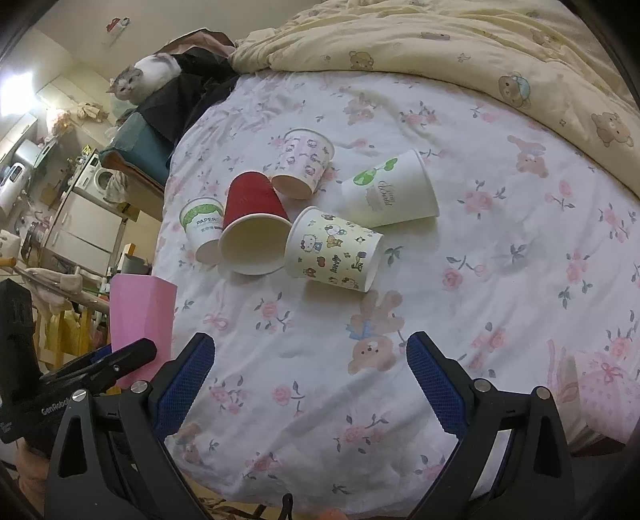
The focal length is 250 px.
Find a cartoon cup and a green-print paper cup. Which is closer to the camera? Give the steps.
Cartoon cup: pixel (327, 248), depth: about 19.7 cm
Green-print paper cup: pixel (201, 217), depth: about 30.9 cm
Depths: 19.7 < 30.9
Answer: cartoon cup
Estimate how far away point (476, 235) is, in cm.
19.3
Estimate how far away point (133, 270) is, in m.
1.296
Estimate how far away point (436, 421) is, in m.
0.144
